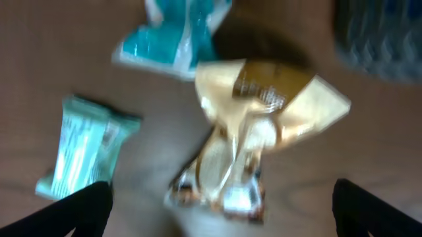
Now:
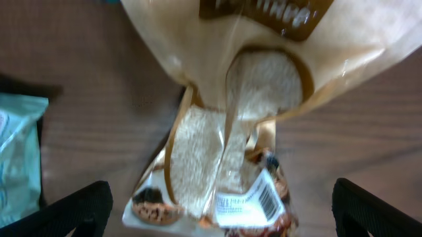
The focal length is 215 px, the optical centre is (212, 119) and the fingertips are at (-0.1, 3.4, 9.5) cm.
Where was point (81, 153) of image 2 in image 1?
[143, 156]
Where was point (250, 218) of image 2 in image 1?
[242, 203]
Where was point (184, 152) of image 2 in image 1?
[209, 163]
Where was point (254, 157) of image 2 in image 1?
[248, 169]
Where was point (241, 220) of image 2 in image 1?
[238, 203]
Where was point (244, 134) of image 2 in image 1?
[245, 156]
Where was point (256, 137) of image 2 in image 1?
[250, 159]
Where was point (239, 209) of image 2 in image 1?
[238, 196]
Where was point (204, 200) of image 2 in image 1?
[217, 192]
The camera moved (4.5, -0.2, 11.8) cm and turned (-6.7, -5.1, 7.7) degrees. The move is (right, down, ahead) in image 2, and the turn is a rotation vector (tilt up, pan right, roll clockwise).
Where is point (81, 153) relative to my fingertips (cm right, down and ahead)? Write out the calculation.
Same point in image 1: (143, 156)
Lens distortion: small
With the camera's turn undone = (143, 156) rotated by (6.7, 5.1, -7.7) degrees = (168, 137)
Shift in x = 168 - 81 = 87 px
Pixels from centre = 168 - 212 = -44 px
Depth = (focal length × move right - pixels from centre × move ahead) / shift = (215 × 4.5 - (-44) × 11.8) / 87 = (967.5 - (-519.2)) / 87 = 1486.7 / 87 = 17.1 cm
Right of the camera = (x - centre x) × depth / focal length = (81 - 212) × 17.1 / 215 = -10.4 cm
Down from the camera = (y - centre y) × depth / focal length = (153 - 119) × 17.1 / 215 = 2.7 cm
Offset = (right, down, depth) - fingertips = (-10.4, 2.7, 17.1) - (-0.1, 3.4, 9.5) = (-10.3, -0.7, 7.6) cm
If I closed now, would that point be between the fingertips? no
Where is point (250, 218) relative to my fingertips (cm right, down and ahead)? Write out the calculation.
Same point in image 1: (242, 203)
Lens distortion: small
With the camera's turn undone = (242, 203) rotated by (6.7, 5.1, -7.7) degrees = (270, 171)
Shift in y = 171 - 218 = -47 px
Pixels from centre = 171 - 119 = 52 px
Depth = (focal length × move down - pixels from centre × move ahead) / shift = (215 × (-0.2) - 52 × 11.8) / (-47) = (-43 - 613.6) / (-47) = -656.6 / (-47) = 14.0 cm
Right of the camera ≈ 2.5 cm
Down from the camera ≈ 6.6 cm
Offset = (right, down, depth) - fingertips = (2.5, 6.6, 14.0) - (-0.1, 3.4, 9.5) = (2.6, 3.2, 4.5) cm
If I closed now, would that point be between the fingertips? no
